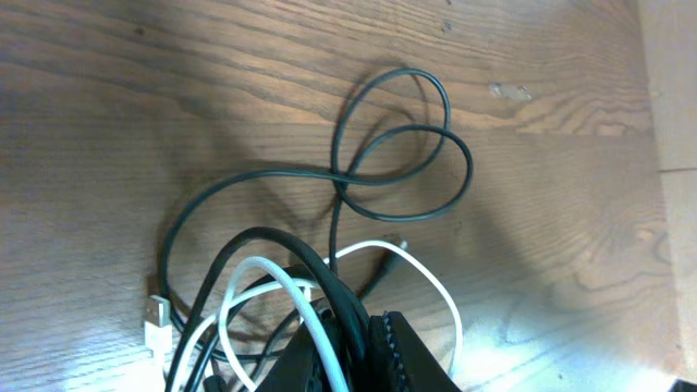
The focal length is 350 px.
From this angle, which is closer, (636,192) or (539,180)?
(539,180)

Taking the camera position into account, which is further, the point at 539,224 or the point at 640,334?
the point at 640,334

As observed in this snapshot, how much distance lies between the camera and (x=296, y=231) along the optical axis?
9.29 inches

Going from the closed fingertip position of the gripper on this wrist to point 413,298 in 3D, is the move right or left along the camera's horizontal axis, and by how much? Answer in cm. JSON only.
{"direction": "right", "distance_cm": 5.2}

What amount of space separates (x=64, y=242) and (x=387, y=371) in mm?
174

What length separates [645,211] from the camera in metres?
0.62

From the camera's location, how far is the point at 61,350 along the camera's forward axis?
0.537ft

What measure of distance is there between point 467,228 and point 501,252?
0.06 m

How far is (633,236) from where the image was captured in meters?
0.58

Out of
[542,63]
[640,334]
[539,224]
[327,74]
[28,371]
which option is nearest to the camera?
[28,371]

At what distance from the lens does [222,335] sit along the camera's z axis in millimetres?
176

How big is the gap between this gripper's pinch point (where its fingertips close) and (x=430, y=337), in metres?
0.23

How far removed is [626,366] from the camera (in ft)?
1.73

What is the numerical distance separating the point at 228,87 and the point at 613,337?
0.60m

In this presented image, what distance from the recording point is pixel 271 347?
219 millimetres

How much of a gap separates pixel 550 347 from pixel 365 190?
1.038ft

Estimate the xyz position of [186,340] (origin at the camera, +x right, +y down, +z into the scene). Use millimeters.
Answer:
(-84, 72, 178)

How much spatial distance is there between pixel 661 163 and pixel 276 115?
0.79 metres

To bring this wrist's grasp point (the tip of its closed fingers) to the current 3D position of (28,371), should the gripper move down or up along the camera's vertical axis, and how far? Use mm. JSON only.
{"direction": "down", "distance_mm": 44}

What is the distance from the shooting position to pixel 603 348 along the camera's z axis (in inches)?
19.18

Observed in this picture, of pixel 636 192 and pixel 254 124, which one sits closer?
pixel 254 124

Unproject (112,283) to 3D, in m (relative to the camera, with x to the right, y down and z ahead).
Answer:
(-0.120, 0.043, 0.176)

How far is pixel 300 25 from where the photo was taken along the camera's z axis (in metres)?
0.25

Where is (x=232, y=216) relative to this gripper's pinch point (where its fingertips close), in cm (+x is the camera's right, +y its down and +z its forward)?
(-7.1, -2.3, 11.8)

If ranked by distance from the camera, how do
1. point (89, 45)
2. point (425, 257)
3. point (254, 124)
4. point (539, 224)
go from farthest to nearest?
point (539, 224) → point (425, 257) → point (254, 124) → point (89, 45)

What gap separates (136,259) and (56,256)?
3.3 centimetres

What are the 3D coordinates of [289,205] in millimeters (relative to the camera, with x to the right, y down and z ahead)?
(-41, 5, 234)
